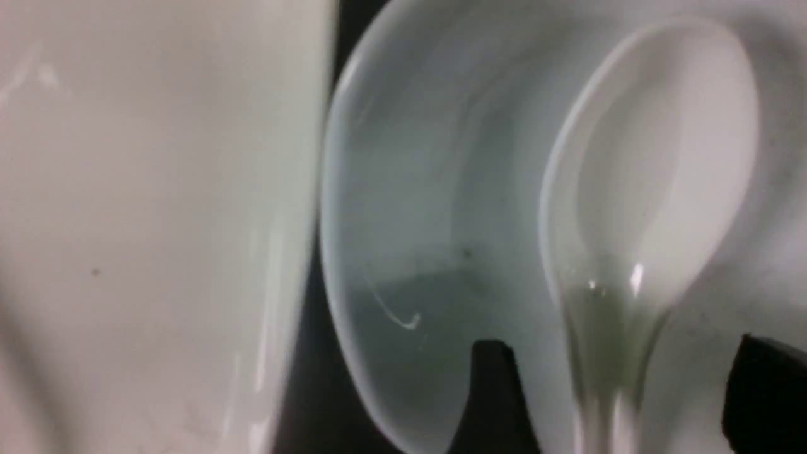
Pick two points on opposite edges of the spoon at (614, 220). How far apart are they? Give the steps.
Actual size ≈ 4.3 cm
Endpoints: (541, 189), (706, 261)
Size in pixels = √((706 - 541)² + (261 - 189)²) = 180 px
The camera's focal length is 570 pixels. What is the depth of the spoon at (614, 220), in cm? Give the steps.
Distance = focal length × actual size / size in pixels = 570 × 4.3 / 180 = 13.6 cm
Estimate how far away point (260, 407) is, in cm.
15.4
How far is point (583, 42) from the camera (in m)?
0.113
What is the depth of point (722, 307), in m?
0.139
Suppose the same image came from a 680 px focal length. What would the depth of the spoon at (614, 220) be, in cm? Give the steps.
Distance = focal length × actual size / size in pixels = 680 × 4.3 / 180 = 16.2 cm
